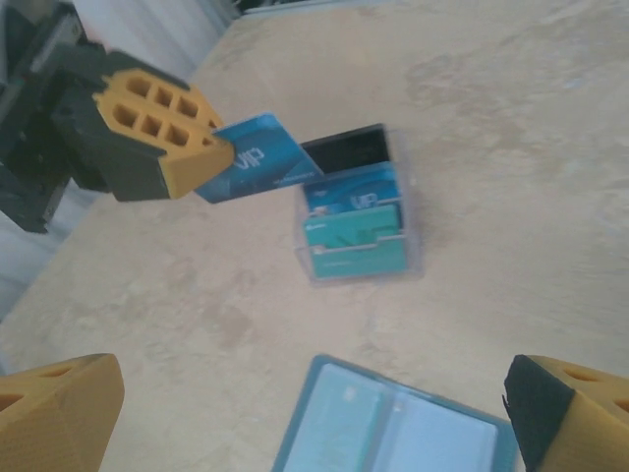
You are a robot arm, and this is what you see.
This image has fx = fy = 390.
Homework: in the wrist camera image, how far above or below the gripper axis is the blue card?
1.7 cm up
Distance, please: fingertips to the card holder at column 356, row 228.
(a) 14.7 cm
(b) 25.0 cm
b
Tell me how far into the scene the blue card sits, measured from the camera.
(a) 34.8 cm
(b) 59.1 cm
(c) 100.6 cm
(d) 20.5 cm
d
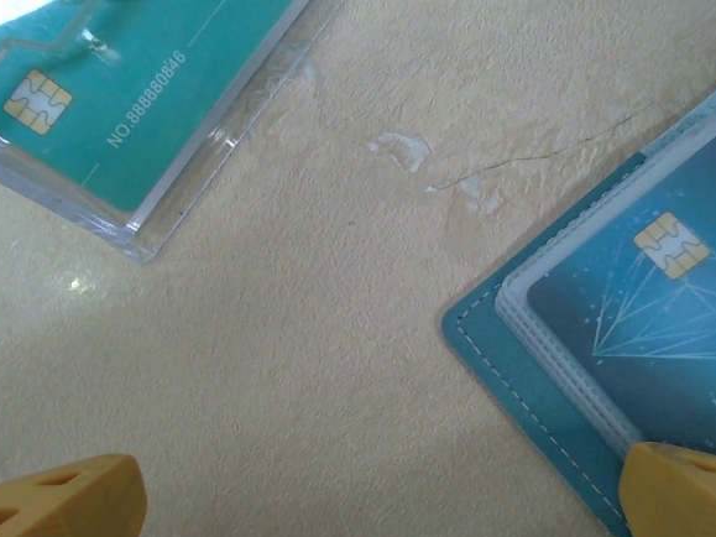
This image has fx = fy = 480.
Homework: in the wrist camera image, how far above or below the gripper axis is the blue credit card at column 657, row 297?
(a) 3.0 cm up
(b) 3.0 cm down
a
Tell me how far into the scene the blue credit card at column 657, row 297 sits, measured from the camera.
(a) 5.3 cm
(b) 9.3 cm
b
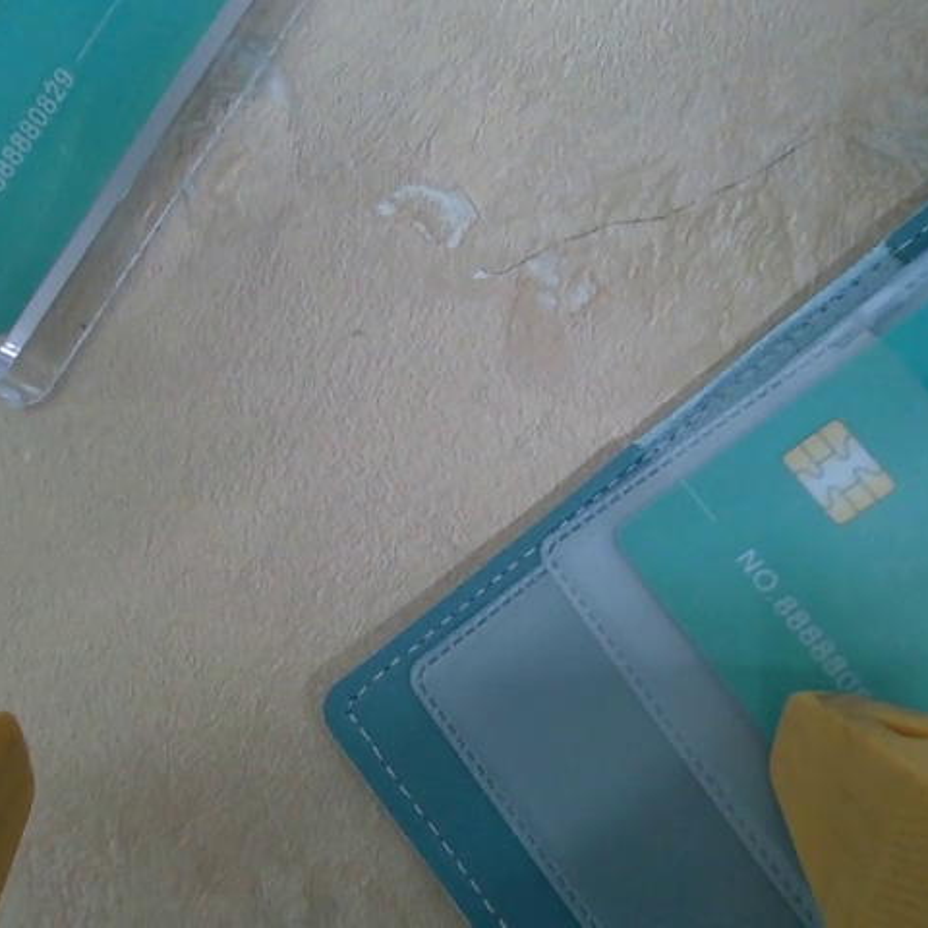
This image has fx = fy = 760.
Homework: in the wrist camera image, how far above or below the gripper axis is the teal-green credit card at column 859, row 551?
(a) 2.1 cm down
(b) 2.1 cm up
b
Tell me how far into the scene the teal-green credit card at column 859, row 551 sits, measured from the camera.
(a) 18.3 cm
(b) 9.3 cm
b
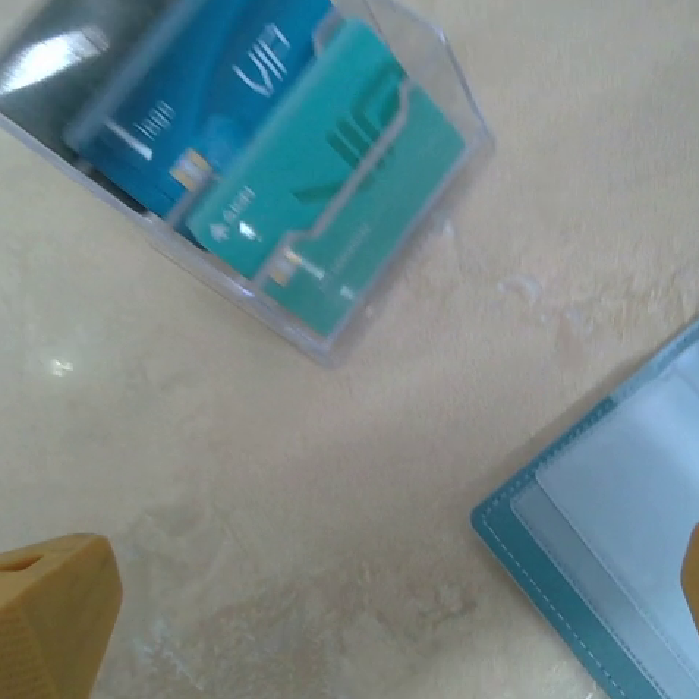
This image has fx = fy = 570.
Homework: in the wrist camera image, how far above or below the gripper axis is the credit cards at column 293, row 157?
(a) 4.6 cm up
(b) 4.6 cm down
a
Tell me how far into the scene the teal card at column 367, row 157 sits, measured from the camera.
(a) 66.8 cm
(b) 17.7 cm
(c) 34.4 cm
b
